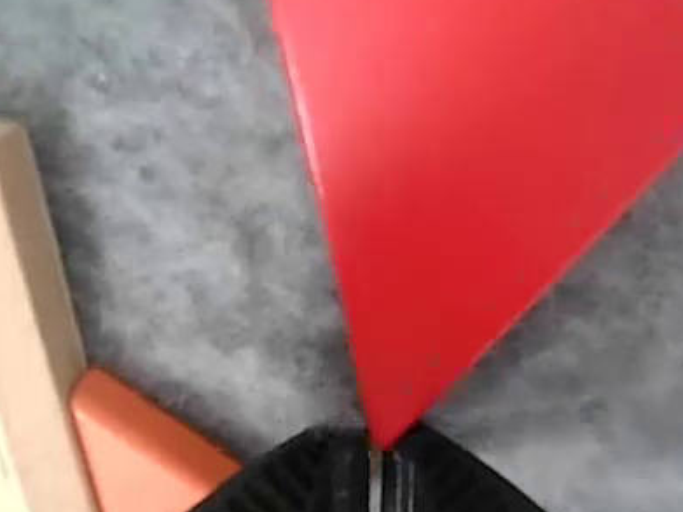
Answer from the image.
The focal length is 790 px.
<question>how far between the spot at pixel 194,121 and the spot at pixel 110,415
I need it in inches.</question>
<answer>Approx. 1.7 inches.</answer>
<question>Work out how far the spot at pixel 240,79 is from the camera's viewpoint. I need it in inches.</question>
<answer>Approx. 3.8 inches.</answer>
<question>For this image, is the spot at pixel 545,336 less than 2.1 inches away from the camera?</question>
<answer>No.</answer>
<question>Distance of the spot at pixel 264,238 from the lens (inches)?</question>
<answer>Approx. 4.2 inches.</answer>
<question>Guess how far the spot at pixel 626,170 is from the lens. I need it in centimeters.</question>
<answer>Approx. 8.9 centimeters.</answer>
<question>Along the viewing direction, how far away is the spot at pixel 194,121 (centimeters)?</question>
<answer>Approx. 10.0 centimeters.</answer>
